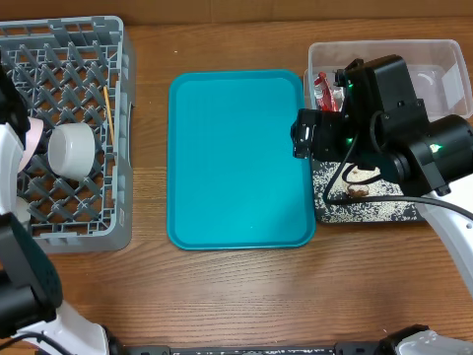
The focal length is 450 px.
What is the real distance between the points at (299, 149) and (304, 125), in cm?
3.3
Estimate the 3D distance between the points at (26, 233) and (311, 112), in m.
0.38
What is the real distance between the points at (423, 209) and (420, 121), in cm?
9.8
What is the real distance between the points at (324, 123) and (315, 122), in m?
0.02
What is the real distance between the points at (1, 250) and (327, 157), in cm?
40.4
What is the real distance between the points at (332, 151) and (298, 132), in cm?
5.2
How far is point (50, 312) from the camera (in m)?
0.49
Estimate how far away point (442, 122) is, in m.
0.44
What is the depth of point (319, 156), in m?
0.59
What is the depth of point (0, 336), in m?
0.49
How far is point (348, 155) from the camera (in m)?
0.58
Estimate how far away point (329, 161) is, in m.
0.60
